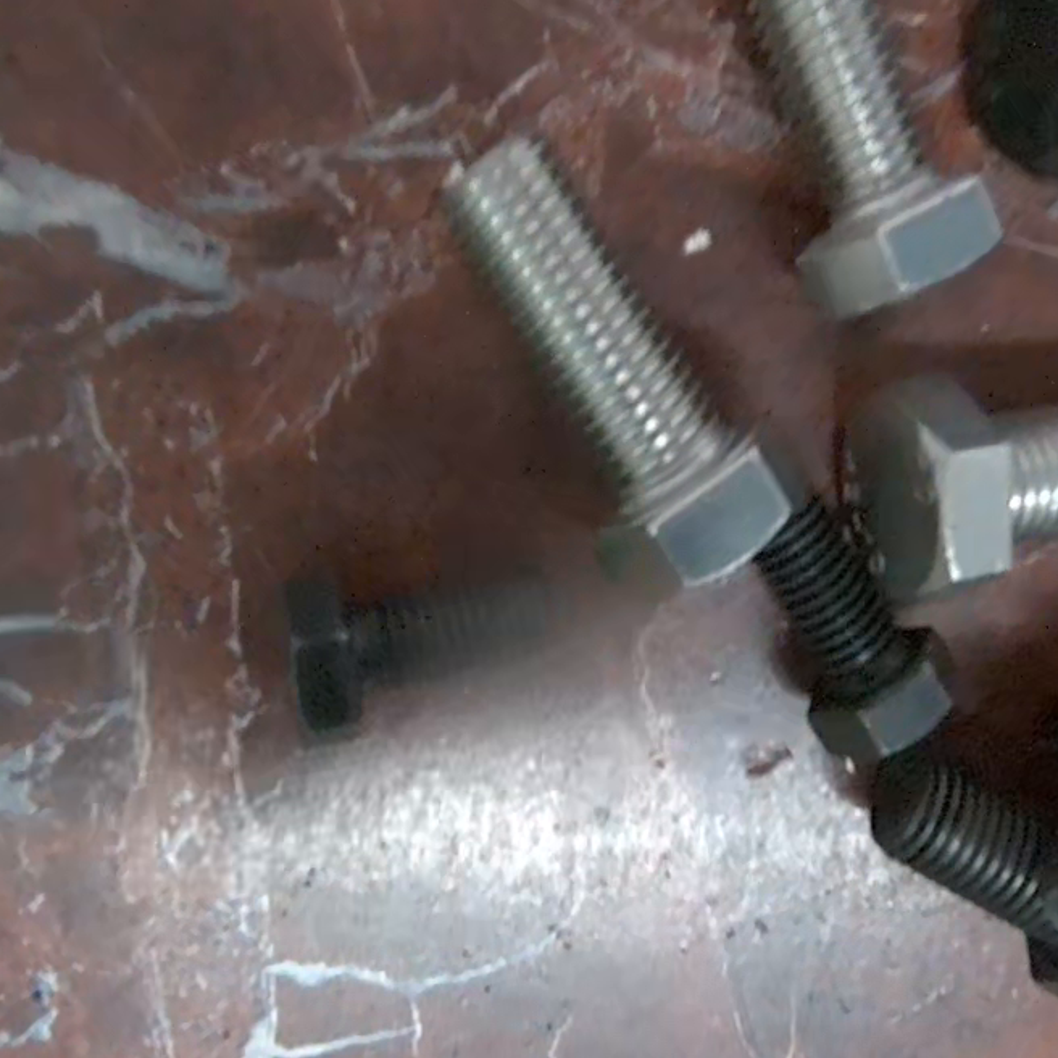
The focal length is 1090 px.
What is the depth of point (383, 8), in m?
0.12
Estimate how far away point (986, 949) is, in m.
0.16
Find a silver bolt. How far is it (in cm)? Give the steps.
Pixel: (707, 489)
Edges: (446, 187), (740, 568)
Apparent span = √((740 - 446)² + (568 - 187)²) = 481 px
Physical span ≈ 5.0 cm
Distance = focal length · physical span / apparent span = 1090 · 5.0 / 481 = 11.3 cm
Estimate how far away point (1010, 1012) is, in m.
0.17
